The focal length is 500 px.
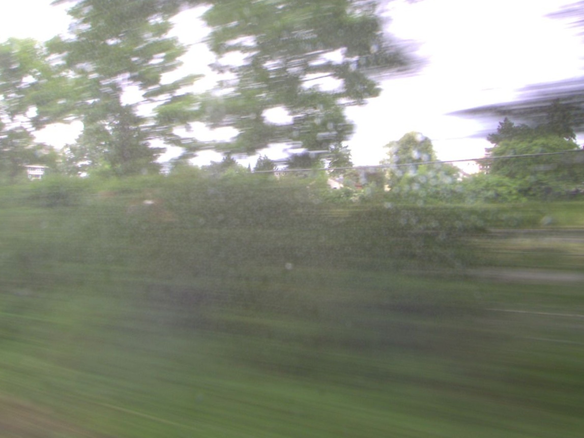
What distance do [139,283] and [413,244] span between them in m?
1.90

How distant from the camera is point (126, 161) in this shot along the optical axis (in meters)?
18.8

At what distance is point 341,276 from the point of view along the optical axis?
9.24 ft

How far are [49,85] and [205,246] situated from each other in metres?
4.28

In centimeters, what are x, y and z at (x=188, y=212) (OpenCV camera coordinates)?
(-84, -5, 402)

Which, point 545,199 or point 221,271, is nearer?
point 221,271

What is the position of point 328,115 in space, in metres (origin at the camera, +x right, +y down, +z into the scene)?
(0.21, -0.59, 2.96)

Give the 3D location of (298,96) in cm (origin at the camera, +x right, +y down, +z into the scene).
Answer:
(3, -65, 276)

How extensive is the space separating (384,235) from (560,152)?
112 cm

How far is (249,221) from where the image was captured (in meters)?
3.80

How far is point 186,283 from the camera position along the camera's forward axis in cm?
327

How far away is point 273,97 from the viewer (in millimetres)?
2793

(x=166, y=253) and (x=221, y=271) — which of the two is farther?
(x=166, y=253)

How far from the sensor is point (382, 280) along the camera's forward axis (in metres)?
3.21

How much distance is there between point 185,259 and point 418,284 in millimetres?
1688

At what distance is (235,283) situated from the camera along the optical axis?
9.70 ft

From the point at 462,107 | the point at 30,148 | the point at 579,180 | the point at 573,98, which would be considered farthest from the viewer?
the point at 30,148

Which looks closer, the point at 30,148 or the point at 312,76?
the point at 312,76

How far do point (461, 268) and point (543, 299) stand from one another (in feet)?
1.76

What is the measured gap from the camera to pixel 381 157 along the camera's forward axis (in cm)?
348

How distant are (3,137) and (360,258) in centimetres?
2174

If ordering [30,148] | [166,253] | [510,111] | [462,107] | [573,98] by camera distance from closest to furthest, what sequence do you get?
[573,98]
[510,111]
[462,107]
[166,253]
[30,148]

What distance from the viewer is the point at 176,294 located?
12.4ft
